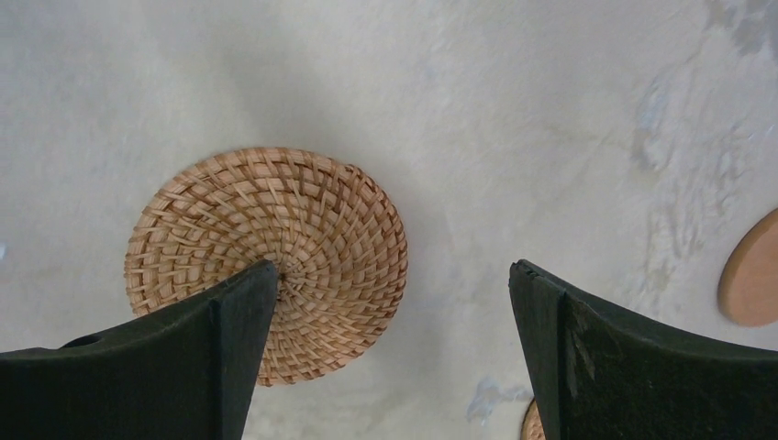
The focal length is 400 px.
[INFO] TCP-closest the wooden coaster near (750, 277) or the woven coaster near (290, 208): the woven coaster
